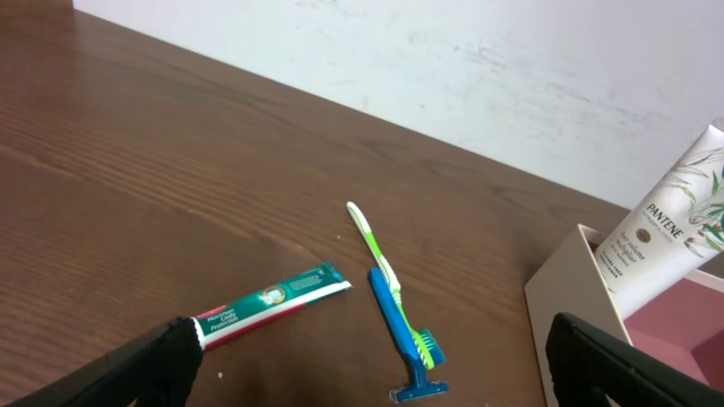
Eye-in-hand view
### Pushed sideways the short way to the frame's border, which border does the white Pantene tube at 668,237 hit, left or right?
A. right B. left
A. right

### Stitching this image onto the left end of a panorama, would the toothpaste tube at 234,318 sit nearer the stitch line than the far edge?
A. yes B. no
B. no

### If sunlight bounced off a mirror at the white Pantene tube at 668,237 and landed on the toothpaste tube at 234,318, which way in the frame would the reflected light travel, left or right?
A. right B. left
B. left

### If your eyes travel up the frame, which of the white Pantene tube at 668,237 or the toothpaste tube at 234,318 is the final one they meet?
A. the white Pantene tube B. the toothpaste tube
A. the white Pantene tube

